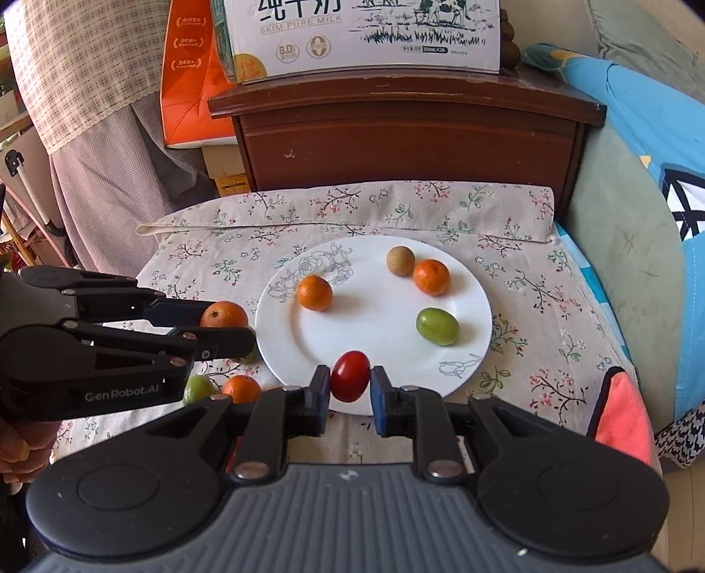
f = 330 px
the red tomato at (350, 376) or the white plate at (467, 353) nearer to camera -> It's the red tomato.
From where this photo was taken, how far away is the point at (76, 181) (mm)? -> Roughly 441 mm from the viewpoint.
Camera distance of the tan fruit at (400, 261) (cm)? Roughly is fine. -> Looks like 30 cm.
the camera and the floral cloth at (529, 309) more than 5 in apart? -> Yep.
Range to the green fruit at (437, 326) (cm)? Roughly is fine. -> It's roughly 24 cm from the lens.
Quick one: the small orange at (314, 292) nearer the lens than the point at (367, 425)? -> Nope.
